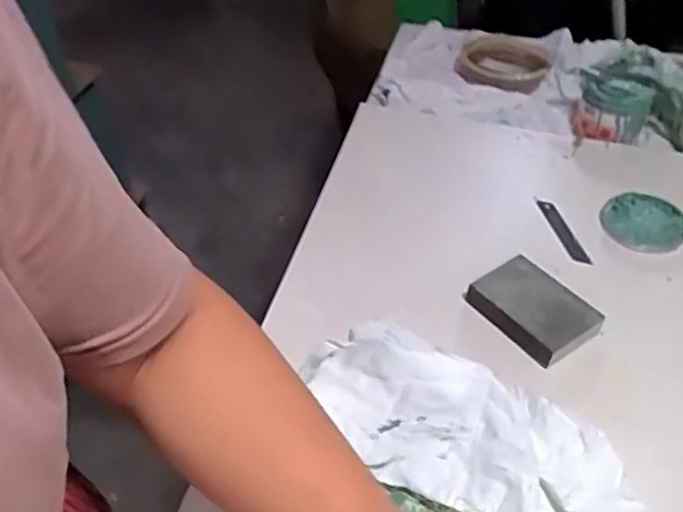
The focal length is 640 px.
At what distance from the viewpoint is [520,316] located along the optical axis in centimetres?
53.9

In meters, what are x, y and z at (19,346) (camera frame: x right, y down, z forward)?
(-0.117, 0.033, 0.231)

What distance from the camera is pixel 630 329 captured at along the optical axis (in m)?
0.597

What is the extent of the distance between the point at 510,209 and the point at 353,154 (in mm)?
260

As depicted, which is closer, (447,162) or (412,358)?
(412,358)

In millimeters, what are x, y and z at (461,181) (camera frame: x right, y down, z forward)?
(156, -97, 826)

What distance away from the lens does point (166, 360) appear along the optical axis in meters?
0.306

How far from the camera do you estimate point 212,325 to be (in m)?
0.315

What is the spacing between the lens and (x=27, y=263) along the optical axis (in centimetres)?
23.4

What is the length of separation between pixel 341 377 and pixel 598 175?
1.441 ft

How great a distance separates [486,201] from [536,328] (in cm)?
30.8

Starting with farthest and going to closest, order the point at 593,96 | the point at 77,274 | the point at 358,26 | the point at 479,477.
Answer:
the point at 358,26
the point at 593,96
the point at 479,477
the point at 77,274

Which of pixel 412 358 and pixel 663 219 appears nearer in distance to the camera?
pixel 412 358

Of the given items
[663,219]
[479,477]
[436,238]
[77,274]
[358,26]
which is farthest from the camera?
[358,26]

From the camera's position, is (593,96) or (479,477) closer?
(479,477)

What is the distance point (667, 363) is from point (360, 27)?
89.5 cm

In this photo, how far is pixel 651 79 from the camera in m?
0.767

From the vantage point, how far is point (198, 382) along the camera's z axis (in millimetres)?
300

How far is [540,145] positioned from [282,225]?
4.381 feet

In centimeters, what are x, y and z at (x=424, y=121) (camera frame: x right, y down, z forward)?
(11.1, -17.8, 84.8)

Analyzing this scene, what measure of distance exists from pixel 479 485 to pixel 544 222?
1.114 ft

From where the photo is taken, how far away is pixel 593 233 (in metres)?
0.662

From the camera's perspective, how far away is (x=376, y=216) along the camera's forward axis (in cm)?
95.3
